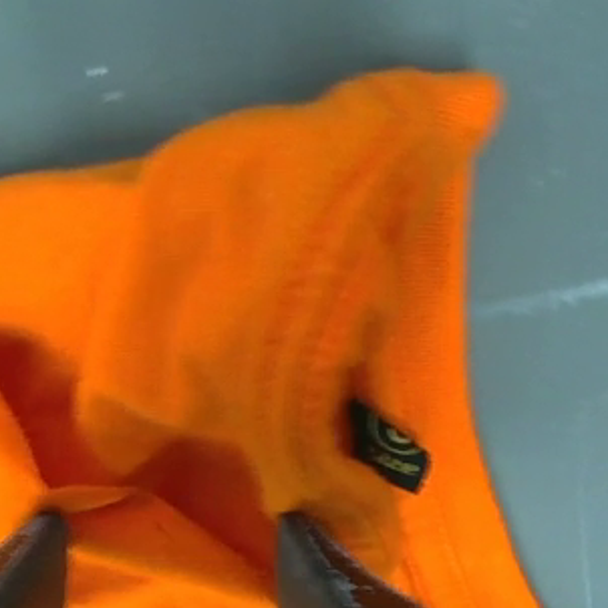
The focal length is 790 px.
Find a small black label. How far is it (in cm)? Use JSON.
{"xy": [391, 445], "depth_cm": 15.6}
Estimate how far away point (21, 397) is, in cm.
15.6
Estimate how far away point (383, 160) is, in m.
0.116
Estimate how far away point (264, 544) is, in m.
0.152
